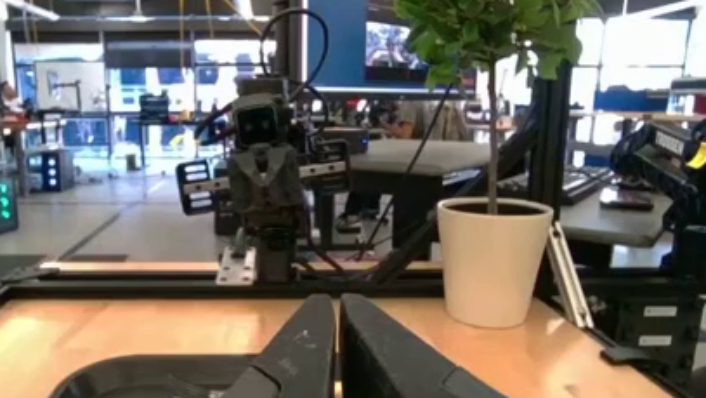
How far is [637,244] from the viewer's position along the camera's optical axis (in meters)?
0.876

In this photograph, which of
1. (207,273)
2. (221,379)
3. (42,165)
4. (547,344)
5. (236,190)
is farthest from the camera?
(42,165)

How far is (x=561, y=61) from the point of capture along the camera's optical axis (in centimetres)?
70.5

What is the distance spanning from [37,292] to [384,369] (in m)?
0.757

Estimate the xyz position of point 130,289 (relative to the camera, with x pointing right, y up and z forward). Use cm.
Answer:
(-29.9, -12.1, 72.0)

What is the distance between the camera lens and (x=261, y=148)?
1.953 ft

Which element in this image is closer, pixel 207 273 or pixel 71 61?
pixel 207 273

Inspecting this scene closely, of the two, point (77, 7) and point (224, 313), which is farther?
point (77, 7)

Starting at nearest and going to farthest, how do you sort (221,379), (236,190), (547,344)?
(221,379) → (236,190) → (547,344)

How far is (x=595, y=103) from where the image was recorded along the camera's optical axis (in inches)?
209.59

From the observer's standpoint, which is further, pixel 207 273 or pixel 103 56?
pixel 103 56

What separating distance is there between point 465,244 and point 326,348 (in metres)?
0.605

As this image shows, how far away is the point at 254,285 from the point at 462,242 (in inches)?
10.99

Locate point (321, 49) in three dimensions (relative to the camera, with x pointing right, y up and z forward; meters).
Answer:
(-0.066, 0.292, 1.124)

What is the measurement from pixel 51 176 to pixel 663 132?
18.205 feet

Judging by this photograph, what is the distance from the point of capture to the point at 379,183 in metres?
1.066

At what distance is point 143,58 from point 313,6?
4.890 metres

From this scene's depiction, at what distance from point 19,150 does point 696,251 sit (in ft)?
17.424

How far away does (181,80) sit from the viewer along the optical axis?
5.531 meters

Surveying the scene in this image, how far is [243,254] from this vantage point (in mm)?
828

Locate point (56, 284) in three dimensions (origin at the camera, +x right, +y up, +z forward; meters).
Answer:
(-0.399, -0.114, 0.706)

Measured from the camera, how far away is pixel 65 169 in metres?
5.273

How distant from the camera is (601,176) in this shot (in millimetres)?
1351
